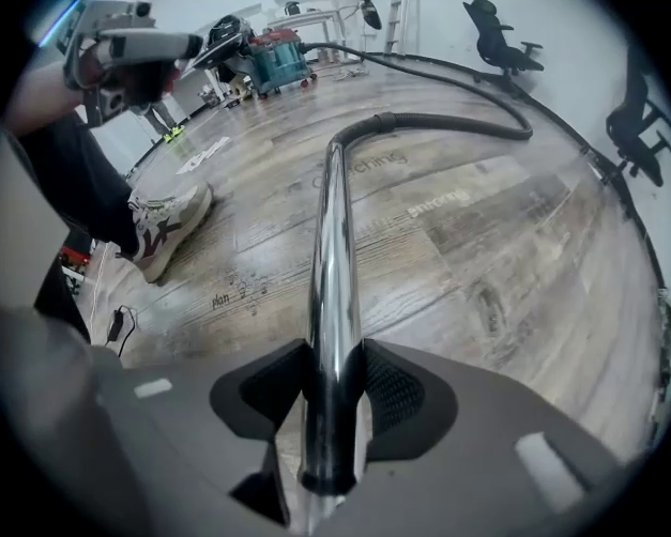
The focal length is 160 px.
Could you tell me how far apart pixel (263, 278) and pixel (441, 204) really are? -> 31.0 centimeters
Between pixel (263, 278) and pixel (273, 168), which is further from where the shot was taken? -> pixel (273, 168)
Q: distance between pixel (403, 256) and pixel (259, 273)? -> 21.3 centimeters
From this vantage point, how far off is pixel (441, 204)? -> 23.1 centimeters
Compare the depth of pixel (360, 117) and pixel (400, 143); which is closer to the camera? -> pixel (400, 143)
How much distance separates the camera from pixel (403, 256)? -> 21.4 centimeters
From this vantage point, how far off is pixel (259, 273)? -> 23.2 centimeters
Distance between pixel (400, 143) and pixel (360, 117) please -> 19.2 centimeters
